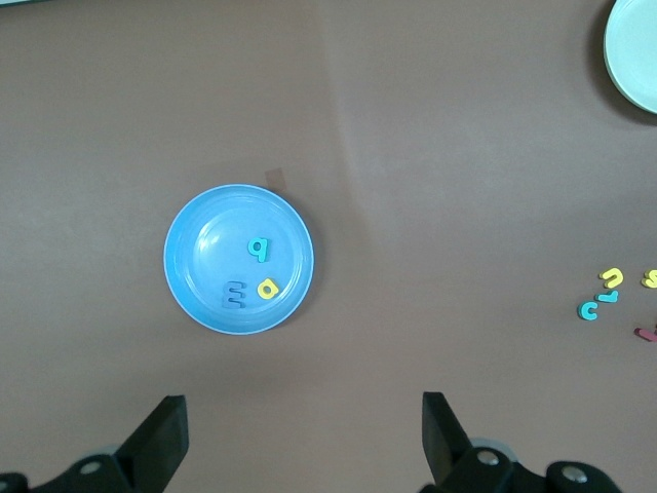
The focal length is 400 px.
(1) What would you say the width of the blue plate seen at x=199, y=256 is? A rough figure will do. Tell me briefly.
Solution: Looks like 8 in.
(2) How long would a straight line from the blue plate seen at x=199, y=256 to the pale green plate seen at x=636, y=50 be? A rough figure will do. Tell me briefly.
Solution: Close to 25 in.
